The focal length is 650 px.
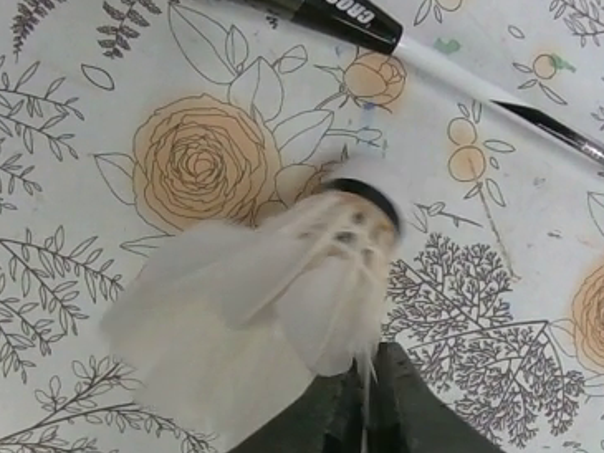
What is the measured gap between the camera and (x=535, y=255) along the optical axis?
8.12 inches

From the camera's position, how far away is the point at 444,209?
0.20 metres

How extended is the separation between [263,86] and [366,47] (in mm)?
31

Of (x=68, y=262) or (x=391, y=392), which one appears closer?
(x=391, y=392)

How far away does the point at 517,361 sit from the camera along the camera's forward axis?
0.20 meters

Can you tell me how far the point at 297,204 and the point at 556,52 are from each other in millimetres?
99

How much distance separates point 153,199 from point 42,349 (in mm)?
50

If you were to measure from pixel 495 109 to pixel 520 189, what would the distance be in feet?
0.10

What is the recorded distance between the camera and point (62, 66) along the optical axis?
0.591ft

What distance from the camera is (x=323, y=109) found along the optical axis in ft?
0.63

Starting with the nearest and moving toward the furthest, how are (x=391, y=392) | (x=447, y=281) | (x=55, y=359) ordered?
(x=391, y=392) → (x=55, y=359) → (x=447, y=281)

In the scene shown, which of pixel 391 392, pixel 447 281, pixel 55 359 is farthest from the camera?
pixel 447 281

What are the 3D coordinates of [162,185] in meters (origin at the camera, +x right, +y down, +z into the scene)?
(-0.038, -0.011, 0.185)

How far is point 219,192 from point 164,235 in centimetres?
1.9

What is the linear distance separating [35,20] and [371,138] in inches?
3.72

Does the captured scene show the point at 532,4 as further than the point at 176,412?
Yes

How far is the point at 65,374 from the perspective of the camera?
7.10 inches

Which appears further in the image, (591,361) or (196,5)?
(591,361)

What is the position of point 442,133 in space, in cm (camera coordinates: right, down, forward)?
(4.4, -2.9, 20.0)

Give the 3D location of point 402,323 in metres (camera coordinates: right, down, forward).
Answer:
(0.031, 0.030, 0.198)

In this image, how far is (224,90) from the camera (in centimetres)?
18.8

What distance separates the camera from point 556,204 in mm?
207

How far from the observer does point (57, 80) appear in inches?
7.08
